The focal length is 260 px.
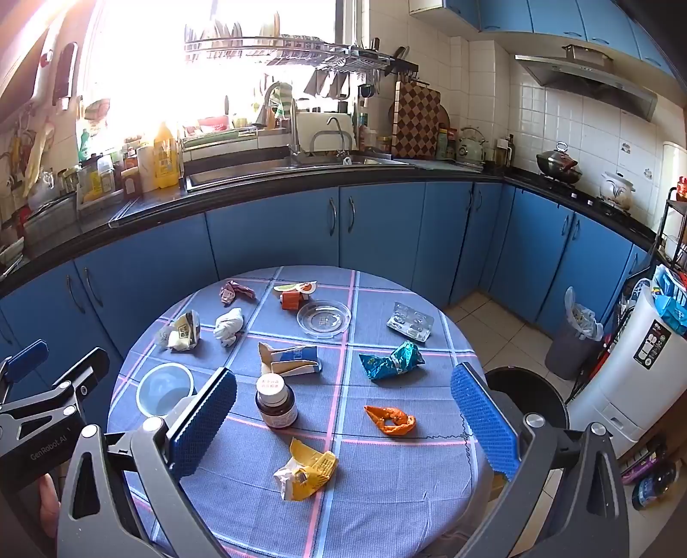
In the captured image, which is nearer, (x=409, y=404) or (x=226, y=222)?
(x=409, y=404)

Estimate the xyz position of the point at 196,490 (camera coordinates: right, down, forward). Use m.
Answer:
(-0.162, 0.218, 0.194)

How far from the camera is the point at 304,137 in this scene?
38.75 inches

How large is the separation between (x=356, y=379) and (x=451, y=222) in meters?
0.974

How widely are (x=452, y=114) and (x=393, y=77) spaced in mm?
585

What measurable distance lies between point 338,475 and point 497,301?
1.616 meters

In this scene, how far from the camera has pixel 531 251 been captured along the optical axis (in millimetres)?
1186

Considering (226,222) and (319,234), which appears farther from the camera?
(319,234)

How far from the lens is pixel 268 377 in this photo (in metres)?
0.260

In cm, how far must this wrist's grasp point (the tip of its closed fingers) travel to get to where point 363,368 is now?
24.3

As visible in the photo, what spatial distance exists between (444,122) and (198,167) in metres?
1.513

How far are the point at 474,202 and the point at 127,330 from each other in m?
1.450

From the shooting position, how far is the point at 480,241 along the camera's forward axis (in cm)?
131.5

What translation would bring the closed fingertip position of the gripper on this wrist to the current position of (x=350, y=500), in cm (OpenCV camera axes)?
(0.6, 17.6, 7.8)

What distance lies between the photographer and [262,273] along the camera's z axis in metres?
0.571

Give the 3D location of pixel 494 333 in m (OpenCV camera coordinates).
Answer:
(0.842, 0.230, 1.289)

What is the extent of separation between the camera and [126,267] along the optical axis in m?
0.472

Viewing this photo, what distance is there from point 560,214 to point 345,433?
4.631 feet

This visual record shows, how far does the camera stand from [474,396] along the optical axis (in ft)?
0.285

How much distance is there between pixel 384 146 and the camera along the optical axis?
1.221 meters

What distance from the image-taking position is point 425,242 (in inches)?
41.12

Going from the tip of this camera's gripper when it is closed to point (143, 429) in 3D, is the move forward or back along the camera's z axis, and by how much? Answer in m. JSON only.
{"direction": "back", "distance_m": 0.072}

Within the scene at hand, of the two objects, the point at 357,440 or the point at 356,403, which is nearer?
the point at 357,440

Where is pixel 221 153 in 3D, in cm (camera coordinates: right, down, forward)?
(-51.2, -58.4, 91.3)

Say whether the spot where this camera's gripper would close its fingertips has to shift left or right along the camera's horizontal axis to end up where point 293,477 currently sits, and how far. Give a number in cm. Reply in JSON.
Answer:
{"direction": "left", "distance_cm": 4.7}

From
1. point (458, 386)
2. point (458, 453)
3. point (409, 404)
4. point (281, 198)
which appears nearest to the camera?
point (458, 386)

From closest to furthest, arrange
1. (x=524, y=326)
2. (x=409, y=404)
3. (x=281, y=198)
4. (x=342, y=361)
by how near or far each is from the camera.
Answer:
(x=409, y=404) → (x=342, y=361) → (x=281, y=198) → (x=524, y=326)
